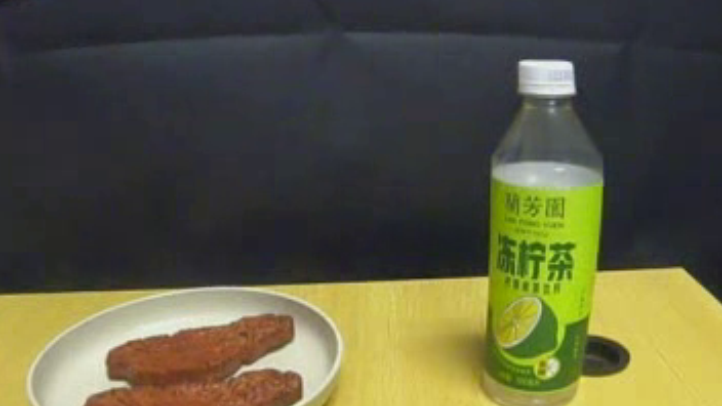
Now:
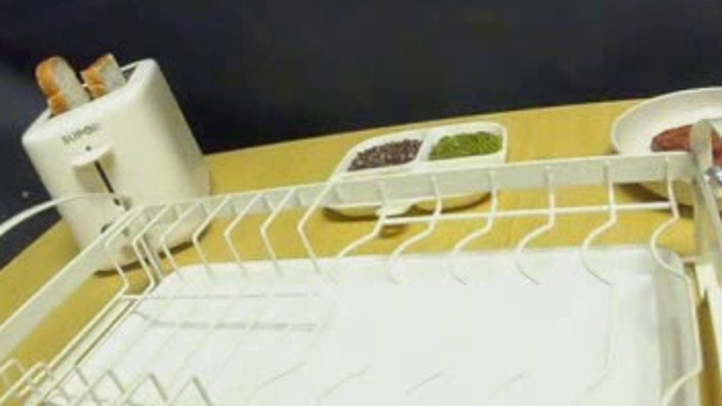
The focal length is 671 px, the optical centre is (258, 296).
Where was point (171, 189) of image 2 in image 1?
out of view
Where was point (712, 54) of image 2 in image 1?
[283, 229]
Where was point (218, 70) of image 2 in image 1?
out of view
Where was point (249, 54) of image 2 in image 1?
out of view
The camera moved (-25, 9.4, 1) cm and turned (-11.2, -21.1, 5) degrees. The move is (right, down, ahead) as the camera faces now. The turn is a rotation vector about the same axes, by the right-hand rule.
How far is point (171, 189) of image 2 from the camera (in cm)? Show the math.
Match in image 1: out of view, so can't triangulate
Depth by eye ≈ 55.8 cm
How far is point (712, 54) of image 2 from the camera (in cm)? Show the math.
Match in image 1: (283, 229)
Lens distortion: too large to triangulate
Depth by eye ≈ 55.3 cm
